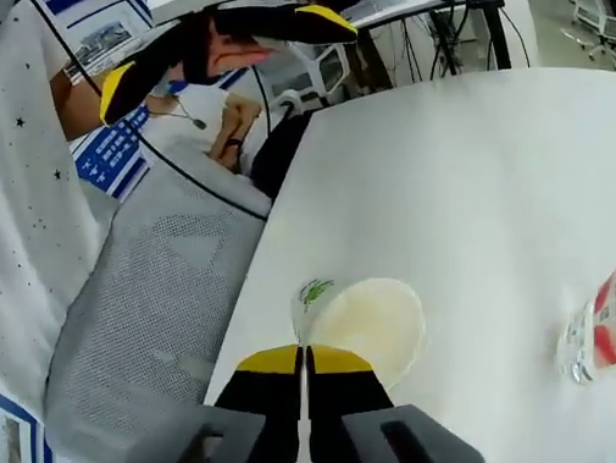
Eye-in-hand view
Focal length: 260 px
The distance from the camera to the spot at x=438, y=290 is 179 mm.
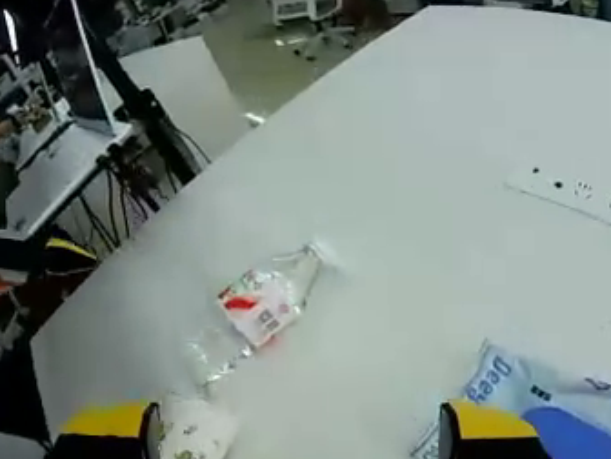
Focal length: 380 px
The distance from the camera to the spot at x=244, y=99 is 3006 mm.
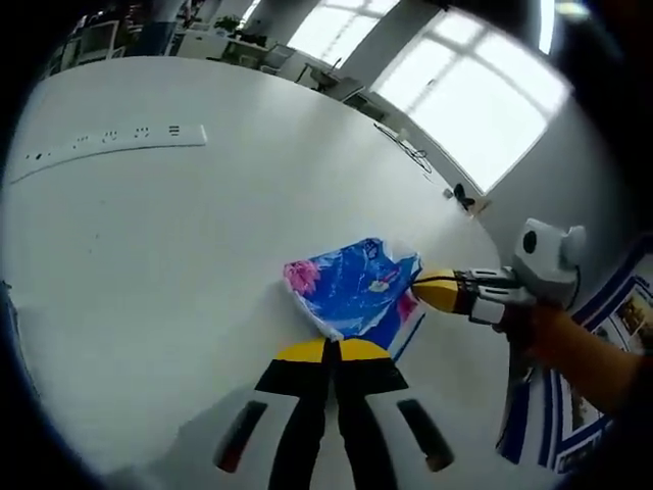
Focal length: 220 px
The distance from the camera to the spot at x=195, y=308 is 102 mm.
